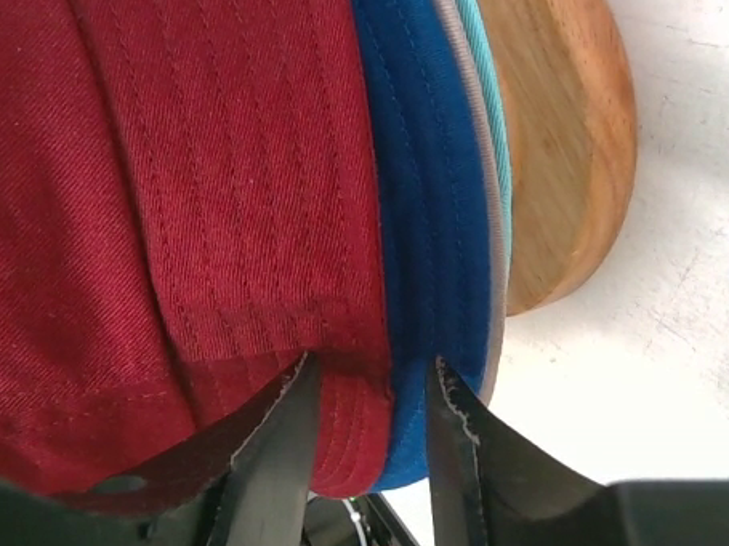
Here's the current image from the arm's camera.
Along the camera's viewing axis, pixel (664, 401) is 21.5 cm out.
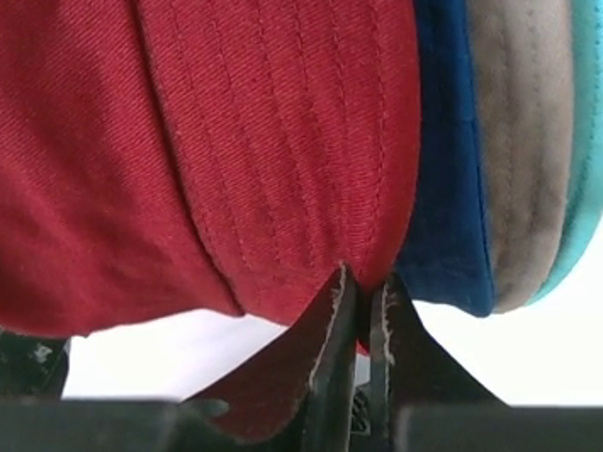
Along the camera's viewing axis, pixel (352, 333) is 10.4 cm out.
